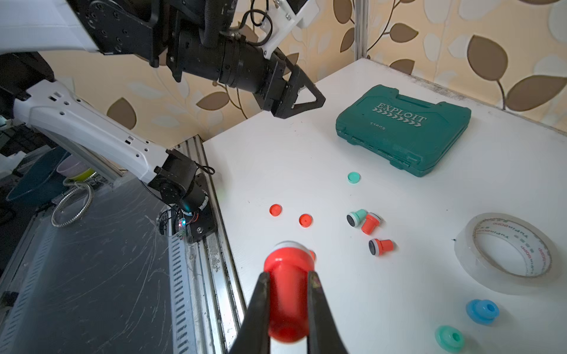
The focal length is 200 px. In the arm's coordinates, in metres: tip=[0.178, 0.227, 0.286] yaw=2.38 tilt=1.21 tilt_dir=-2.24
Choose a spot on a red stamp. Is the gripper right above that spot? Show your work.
Red stamp: pixel (288, 260)
Spot straight below the gripper: (332, 340)
Gap right in the image ~ 0.000 m
Gap up in the image ~ 0.010 m
Image right, in the arm's axes = (cos(yaw), sin(yaw)) = (cos(2.38), sin(2.38)) = (-0.724, 0.690)
Image up, in the arm's axes = (-sin(yaw), cos(yaw)) = (-0.690, -0.724)
Move = gap right * image right + gap up * image up = 0.000 * (-0.724, 0.690) + 0.010 * (-0.690, -0.724) = (-0.007, -0.007) m
Target = tip + move = (0.178, 0.227) + (-0.007, -0.007) = (0.171, 0.220) m
Length of the move = sqrt((-0.007)**2 + (-0.007)**2) = 0.010 m
Lined up (within 0.02 m)? 0.010 < 0.02, so yes
